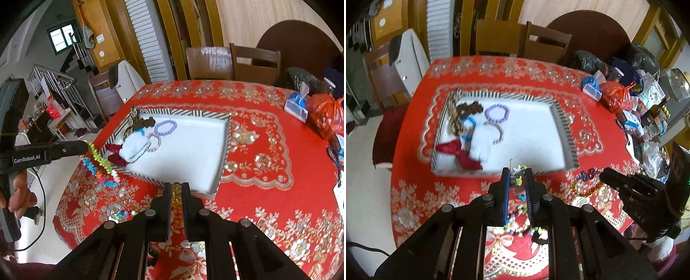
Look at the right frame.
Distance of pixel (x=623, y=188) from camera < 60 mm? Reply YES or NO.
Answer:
NO
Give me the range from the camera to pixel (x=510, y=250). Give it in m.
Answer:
Somewhere near 0.20 m.
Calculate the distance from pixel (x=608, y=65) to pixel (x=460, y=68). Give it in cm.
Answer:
About 118 cm, straight-line.
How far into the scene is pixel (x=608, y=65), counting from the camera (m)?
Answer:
Maybe 0.83 m.
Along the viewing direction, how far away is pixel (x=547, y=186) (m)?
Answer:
Approximately 0.29 m.
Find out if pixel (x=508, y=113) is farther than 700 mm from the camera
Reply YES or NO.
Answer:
NO
